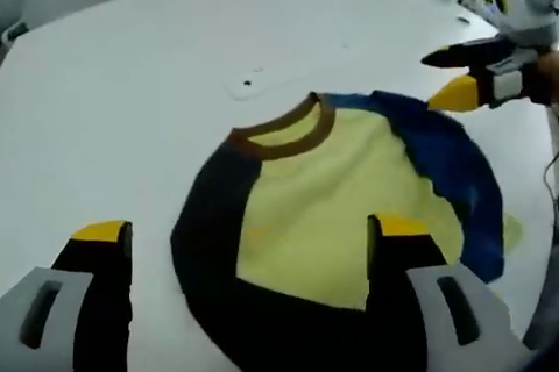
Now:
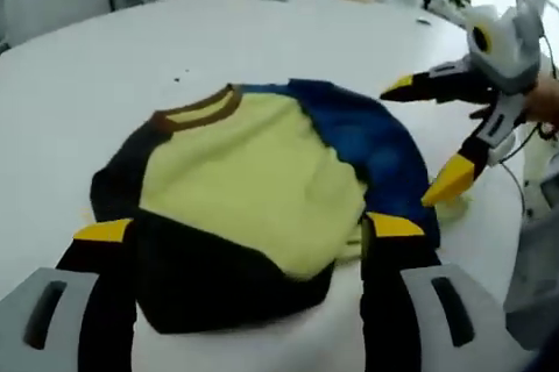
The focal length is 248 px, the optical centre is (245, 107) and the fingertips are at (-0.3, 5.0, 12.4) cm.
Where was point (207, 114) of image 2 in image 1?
[300, 136]
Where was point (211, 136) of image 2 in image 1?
[318, 167]
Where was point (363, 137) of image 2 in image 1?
[453, 166]
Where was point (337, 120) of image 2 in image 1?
[428, 144]
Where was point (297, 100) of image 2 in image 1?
[387, 119]
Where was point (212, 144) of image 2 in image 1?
[319, 178]
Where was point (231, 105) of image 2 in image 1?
[323, 124]
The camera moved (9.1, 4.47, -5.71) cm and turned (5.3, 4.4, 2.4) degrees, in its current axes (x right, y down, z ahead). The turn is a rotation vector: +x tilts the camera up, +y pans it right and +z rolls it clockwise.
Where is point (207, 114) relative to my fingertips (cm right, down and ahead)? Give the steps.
Same point in image 1: (300, 136)
Lens distortion: small
Corrected for the turn = (300, 136) rotated by (-5.3, -4.4, -2.4) degrees = (283, 157)
Parallax in x = 283 - 207 = 76 px
Pixels from centre = 283 - 245 = 38 px
Depth = (focal length * move right - pixels from centre * move ahead) / parallax = (248 * 9.1 - 38 * (-5.71)) / 76 = (2256.8 - (-216.98)) / 76 = 2473.78 / 76 = 32.5 cm
Right of the camera = (x - centre x) * depth / focal length = (207 - 245) * 32.5 / 248 = -5.0 cm
Down from the camera = (y - centre y) * depth / focal length = (114 - 107) * 32.5 / 248 = 0.9 cm
From the fingertips = (right, down, depth) - fingertips = (-5.0, 0.9, 32.5) - (-0.3, 5.0, 12.4) = (-4.7, -4.1, 20.1) cm
Would closing now pinch that exact spot? no
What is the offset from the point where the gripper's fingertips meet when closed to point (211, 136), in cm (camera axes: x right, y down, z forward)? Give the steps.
Same point in image 1: (318, 167)
Lens distortion: small
Corrected for the turn = (318, 167) rotated by (-5.3, -4.4, -2.4) degrees = (302, 188)
Parallax in x = 302 - 211 = 91 px
Pixels from centre = 302 - 245 = 57 px
Depth = (focal length * move right - pixels from centre * move ahead) / parallax = (248 * 9.1 - 57 * (-5.71)) / 91 = (2256.8 - (-325.47)) / 91 = 2582.27 / 91 = 28.4 cm
Right of the camera = (x - centre x) * depth / focal length = (211 - 245) * 28.4 / 248 = -3.9 cm
Down from the camera = (y - centre y) * depth / focal length = (136 - 107) * 28.4 / 248 = 3.3 cm
From the fingertips = (right, down, depth) - fingertips = (-3.9, 3.3, 28.4) - (-0.3, 5.0, 12.4) = (-3.6, -1.7, 16.0) cm
Would closing now pinch that exact spot? no
